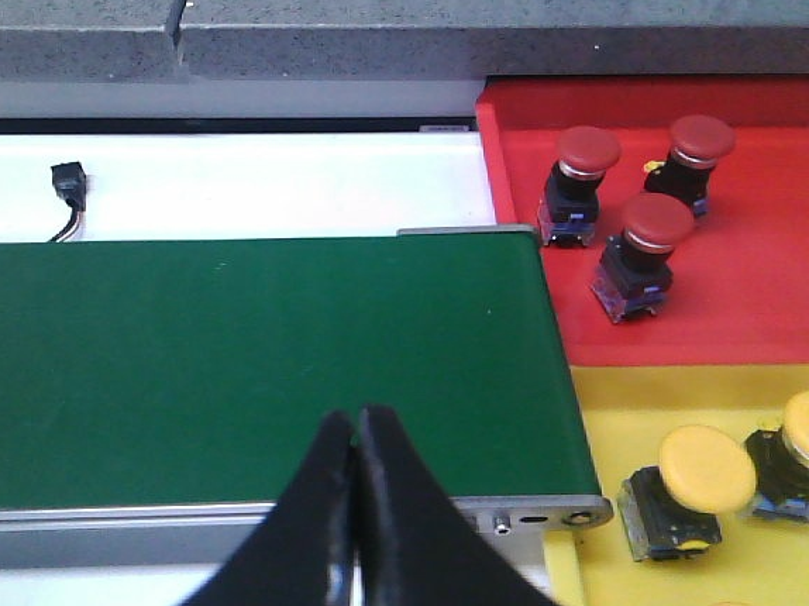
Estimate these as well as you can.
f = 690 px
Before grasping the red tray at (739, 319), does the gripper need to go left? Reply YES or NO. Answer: NO.
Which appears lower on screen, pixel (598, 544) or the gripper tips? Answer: Pixel (598, 544).
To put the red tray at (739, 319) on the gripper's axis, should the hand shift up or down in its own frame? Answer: Down.
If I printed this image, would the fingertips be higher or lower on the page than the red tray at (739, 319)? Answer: Lower.
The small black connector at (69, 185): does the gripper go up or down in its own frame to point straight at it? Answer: Down.
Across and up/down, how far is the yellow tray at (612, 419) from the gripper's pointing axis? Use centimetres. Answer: 13.7 centimetres right / 13.8 centimetres down.
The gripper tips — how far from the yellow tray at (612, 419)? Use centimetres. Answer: 30.5 centimetres.
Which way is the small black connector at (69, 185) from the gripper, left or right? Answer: Left.
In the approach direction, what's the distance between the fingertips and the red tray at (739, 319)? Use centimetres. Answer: 29.0 centimetres.
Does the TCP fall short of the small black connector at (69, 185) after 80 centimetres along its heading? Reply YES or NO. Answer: NO.
